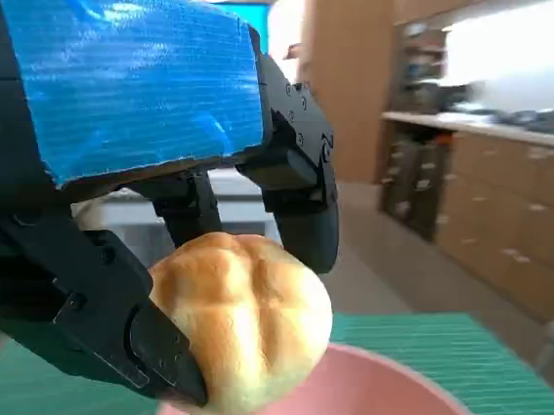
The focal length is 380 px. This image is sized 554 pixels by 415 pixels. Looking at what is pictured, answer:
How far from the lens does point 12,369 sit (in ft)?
1.202

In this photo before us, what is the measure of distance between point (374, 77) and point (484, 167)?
1.384 m

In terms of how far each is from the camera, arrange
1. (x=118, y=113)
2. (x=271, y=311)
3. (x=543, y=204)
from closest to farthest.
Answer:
1. (x=118, y=113)
2. (x=271, y=311)
3. (x=543, y=204)

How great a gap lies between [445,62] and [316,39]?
1031 millimetres

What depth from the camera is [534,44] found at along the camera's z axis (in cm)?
221.7

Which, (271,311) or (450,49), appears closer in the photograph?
(271,311)

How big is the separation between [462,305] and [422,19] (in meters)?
2.147

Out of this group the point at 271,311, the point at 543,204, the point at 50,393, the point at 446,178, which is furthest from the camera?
the point at 446,178

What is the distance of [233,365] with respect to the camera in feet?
0.372

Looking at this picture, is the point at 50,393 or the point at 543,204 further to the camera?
the point at 543,204

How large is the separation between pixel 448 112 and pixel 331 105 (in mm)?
966

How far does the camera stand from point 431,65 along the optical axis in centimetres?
306.9

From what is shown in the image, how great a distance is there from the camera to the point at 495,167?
214.5 centimetres

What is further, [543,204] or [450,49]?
[450,49]

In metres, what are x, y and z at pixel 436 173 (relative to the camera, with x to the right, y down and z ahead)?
(1.114, -0.238, 2.723)

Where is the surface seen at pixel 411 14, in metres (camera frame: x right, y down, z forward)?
(1.043, -1.500, 3.025)

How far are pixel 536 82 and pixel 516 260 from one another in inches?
40.37

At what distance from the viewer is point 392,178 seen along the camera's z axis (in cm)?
319.1

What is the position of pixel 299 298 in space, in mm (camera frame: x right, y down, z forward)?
(8, 31, 130)

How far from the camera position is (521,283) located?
6.292 feet

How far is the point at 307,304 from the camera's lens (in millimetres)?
131

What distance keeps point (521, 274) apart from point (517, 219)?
281 mm

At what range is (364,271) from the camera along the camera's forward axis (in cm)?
223.7
